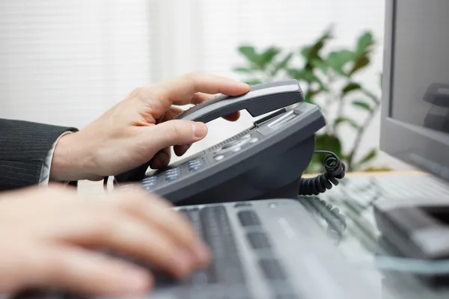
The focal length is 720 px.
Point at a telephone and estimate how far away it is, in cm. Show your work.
Position in the image: (249, 152)
Endpoints: (117, 183), (323, 125)
Span in the image = sqrt((323 - 117)**2 + (183 - 125)**2) = 214 px
Physical span ~ 19.7 cm
Distance from the camera = focal length * physical span / span in the image = 720 * 19.7 / 214 = 66.3 cm
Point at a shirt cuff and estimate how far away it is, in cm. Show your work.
Position in the image: (49, 162)
Endpoints: (40, 184), (65, 131)
Span in the image = sqrt((65 - 40)**2 + (184 - 131)**2) = 59 px
Physical span ~ 6.3 cm
Distance from the camera = focal length * physical span / span in the image = 720 * 6.3 / 59 = 76.9 cm
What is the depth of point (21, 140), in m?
0.797
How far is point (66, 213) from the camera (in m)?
0.452
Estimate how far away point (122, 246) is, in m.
0.447
